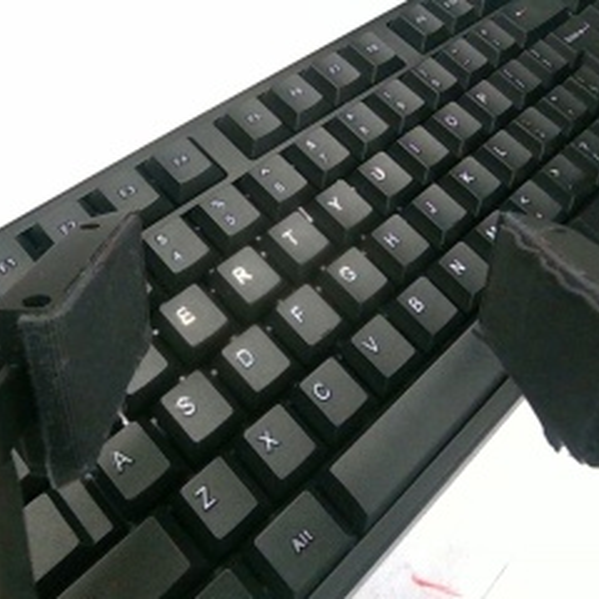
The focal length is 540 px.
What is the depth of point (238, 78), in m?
0.209
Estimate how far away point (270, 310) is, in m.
0.147
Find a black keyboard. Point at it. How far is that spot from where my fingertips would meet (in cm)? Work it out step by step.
Where the fingertips would meet: pixel (303, 275), depth ≈ 10.8 cm
Black keyboard: pixel (320, 390), depth ≈ 13.6 cm
Ahead = object depth − fingertip depth = 13.6 − 10.8 = 2.8 cm
Right of the fingertips ≈ 0.6 cm
Down from the fingertips ≈ 2.7 cm
Distance = √(ahead² + right² + down²) = √(2.8² + 0.6² + 2.7²) = 3.9 cm
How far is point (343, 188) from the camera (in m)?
0.163
